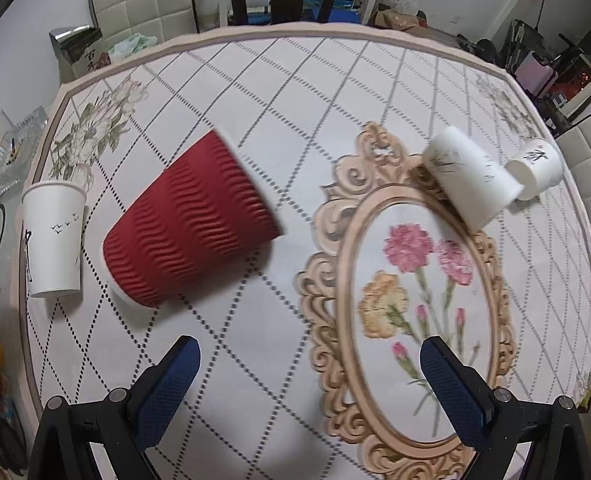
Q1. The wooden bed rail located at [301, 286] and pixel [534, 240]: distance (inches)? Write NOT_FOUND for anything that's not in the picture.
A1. NOT_FOUND

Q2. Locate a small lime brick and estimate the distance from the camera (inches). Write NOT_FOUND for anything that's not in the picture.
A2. NOT_FOUND

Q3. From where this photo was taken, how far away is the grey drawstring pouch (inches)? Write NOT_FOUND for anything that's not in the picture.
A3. NOT_FOUND

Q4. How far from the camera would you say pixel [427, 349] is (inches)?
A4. 4.0 in or so.

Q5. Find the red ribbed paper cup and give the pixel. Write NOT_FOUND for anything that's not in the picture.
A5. [188, 225]

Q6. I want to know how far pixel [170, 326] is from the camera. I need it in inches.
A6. 7.0 in from the camera.

